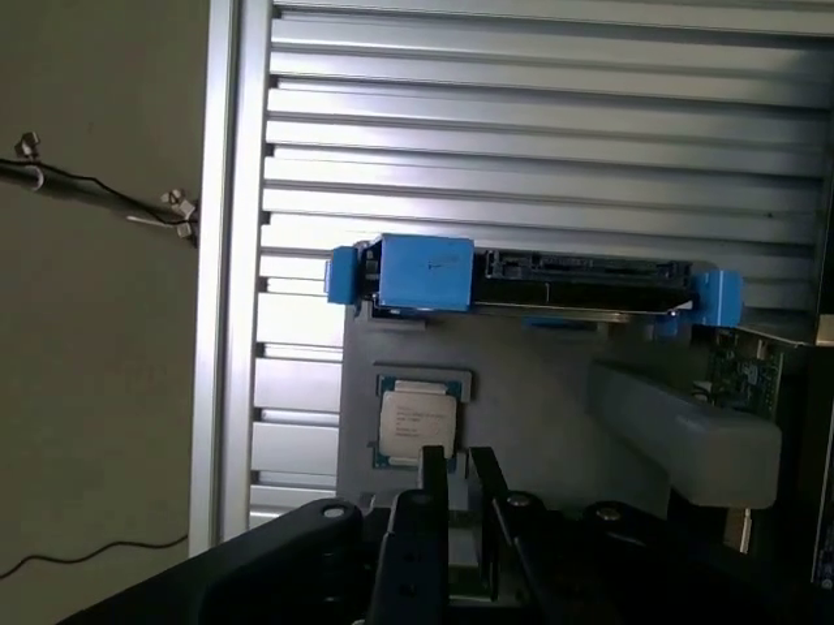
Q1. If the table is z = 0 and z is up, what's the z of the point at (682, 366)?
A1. 1.9 cm

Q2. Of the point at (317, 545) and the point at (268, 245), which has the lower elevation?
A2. the point at (268, 245)

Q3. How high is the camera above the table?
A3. 30.3 cm

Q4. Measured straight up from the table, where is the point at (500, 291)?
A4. 15.5 cm

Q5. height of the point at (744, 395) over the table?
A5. 6.9 cm

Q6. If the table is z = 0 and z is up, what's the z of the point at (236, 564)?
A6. 22.0 cm

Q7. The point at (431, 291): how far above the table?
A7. 16.1 cm

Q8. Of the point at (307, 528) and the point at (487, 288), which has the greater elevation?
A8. the point at (307, 528)

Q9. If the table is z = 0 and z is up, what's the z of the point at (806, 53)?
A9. 0.0 cm

